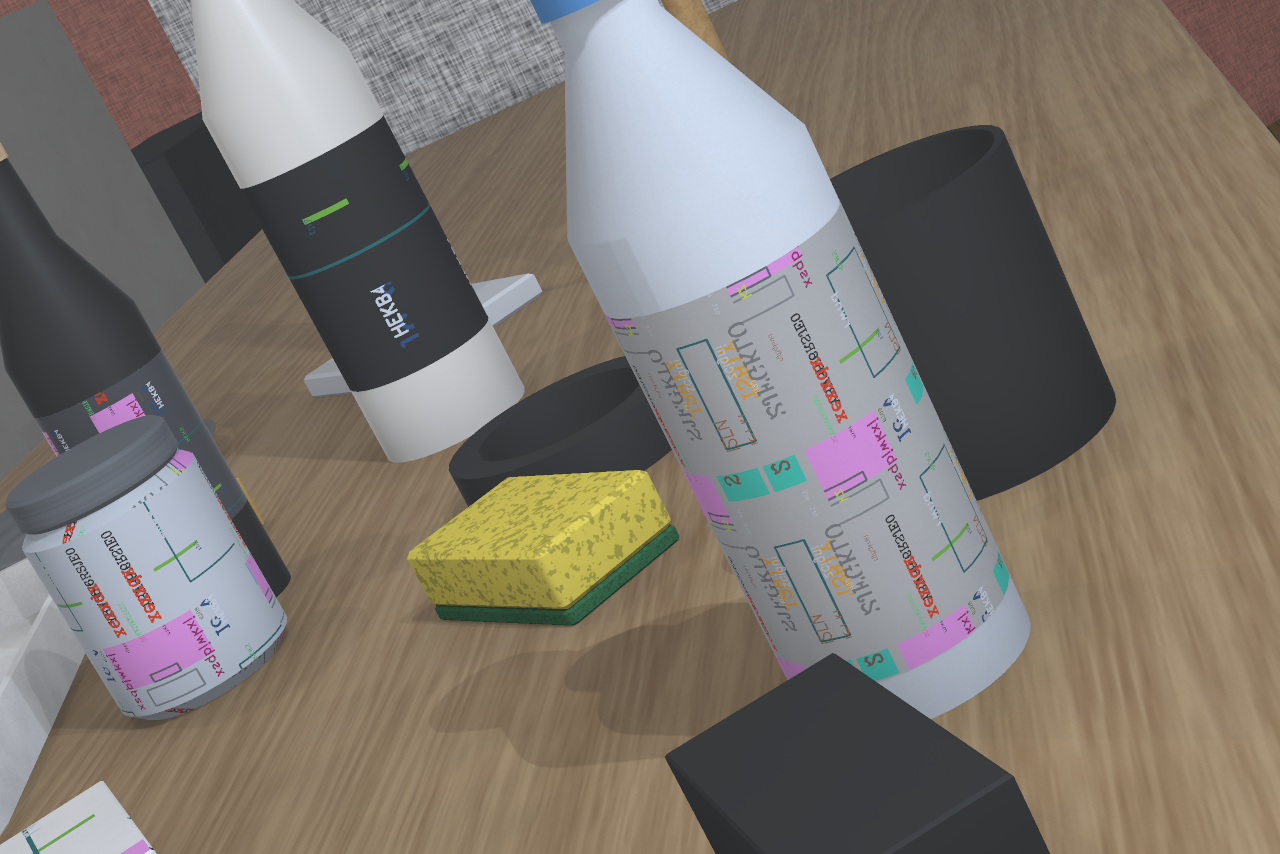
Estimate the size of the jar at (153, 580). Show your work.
True span: about 11.5 cm
Endpoints: (75, 446), (220, 695)
Span in pixels = sqrt((220 - 75)^2 + (695 - 446)^2) = 288 px
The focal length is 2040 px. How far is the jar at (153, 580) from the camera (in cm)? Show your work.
Depth = focal length * true span / span in pixels = 2040 * 11.5 / 288 = 81.5 cm
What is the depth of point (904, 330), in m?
0.615
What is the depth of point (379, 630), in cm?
77.9
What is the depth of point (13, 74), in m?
1.961
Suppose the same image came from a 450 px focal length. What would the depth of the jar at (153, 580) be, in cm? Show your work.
Depth = focal length * true span / span in pixels = 450 * 11.5 / 288 = 18.0 cm
